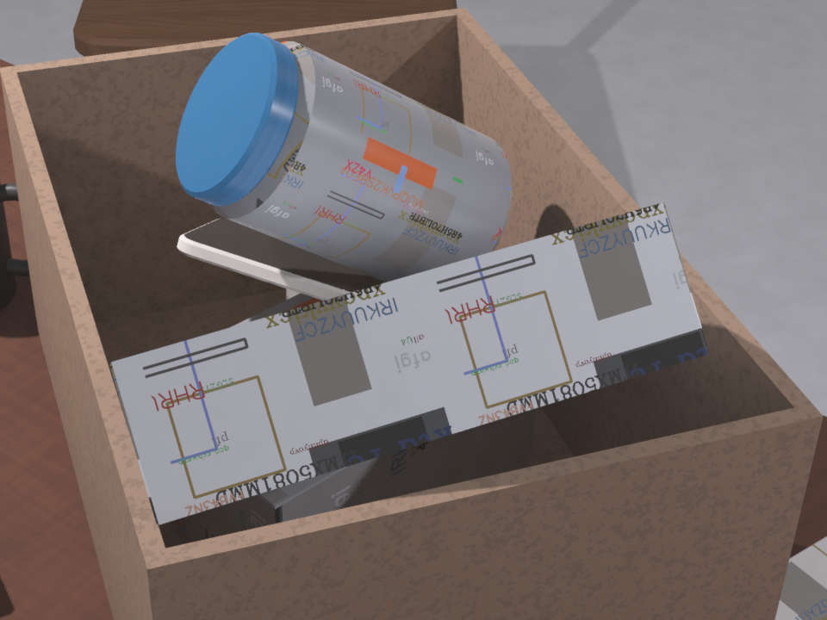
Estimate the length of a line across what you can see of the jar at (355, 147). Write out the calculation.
Real span ≈ 8.3 cm
Edges: (305, 249), (385, 86)
Span in pixels = √((385 - 305)² + (249 - 86)²) = 182 px
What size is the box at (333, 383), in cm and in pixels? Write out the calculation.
Real span ≈ 20.8 cm
Edges: (133, 444), (686, 278)
Span in pixels = √((686 - 133)² + (444 - 278)²) = 577 px
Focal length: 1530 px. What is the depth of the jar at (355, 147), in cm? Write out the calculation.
Distance = focal length · real span / span in pixels = 1530 · 8.3 / 182 = 69.8 cm
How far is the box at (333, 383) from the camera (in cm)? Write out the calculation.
Distance = focal length · real span / span in pixels = 1530 · 20.8 / 577 = 55.2 cm
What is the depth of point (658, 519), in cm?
58.6
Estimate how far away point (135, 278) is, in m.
0.892
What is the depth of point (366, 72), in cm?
86.6
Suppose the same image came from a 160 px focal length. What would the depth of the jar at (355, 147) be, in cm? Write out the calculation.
Distance = focal length · real span / span in pixels = 160 · 8.3 / 182 = 7.3 cm
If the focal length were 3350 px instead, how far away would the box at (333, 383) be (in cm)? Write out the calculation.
Distance = focal length · real span / span in pixels = 3350 · 20.8 / 577 = 120.8 cm
